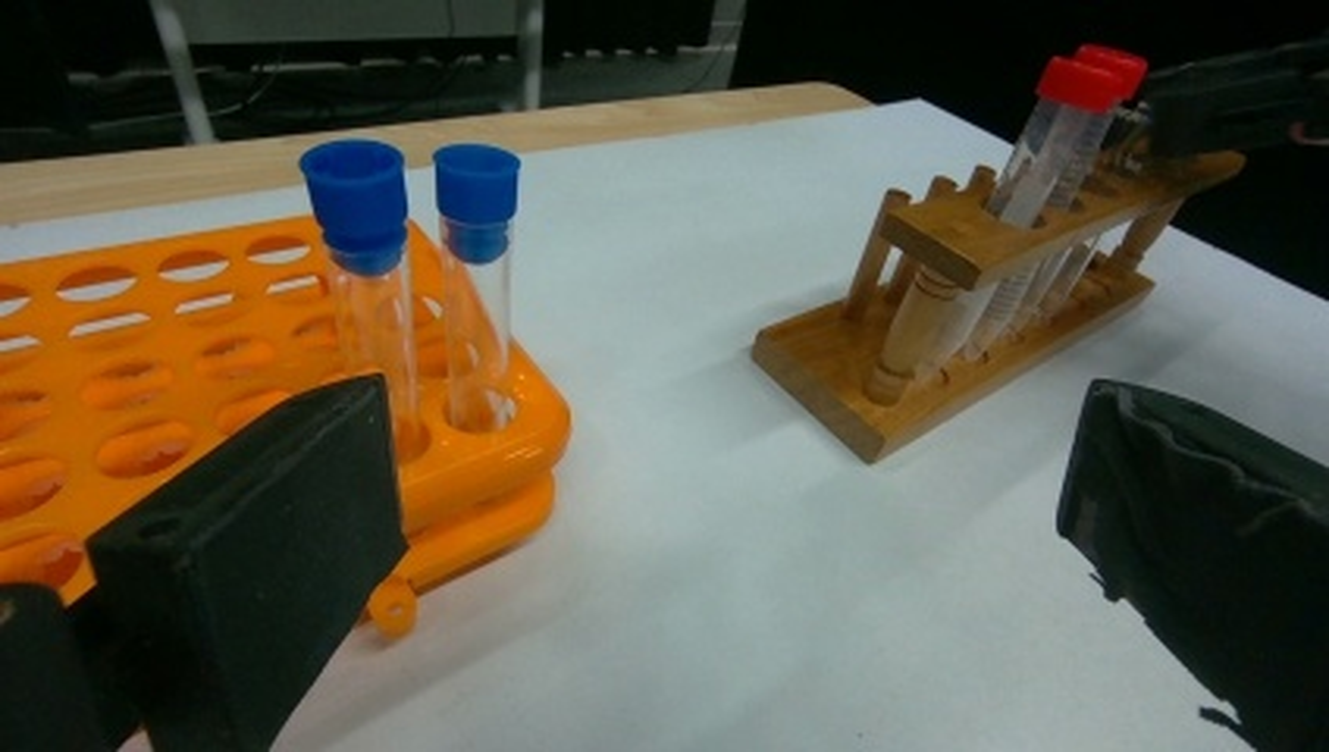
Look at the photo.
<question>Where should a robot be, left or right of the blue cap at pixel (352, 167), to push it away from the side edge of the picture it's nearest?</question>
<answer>left</answer>
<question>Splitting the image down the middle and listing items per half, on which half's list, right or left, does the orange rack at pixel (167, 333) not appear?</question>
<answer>right</answer>
